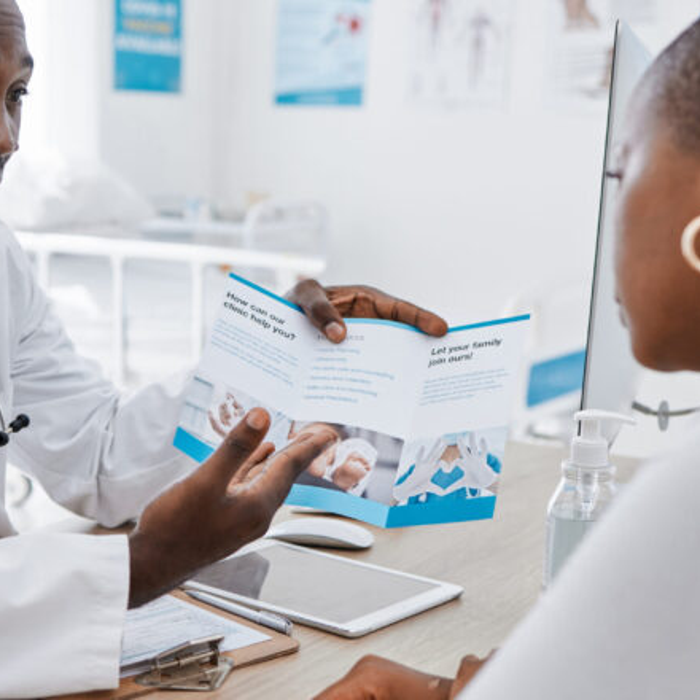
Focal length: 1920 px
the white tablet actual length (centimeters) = 23
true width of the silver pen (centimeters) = 1
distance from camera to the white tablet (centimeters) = 167
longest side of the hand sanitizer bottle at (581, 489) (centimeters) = 16
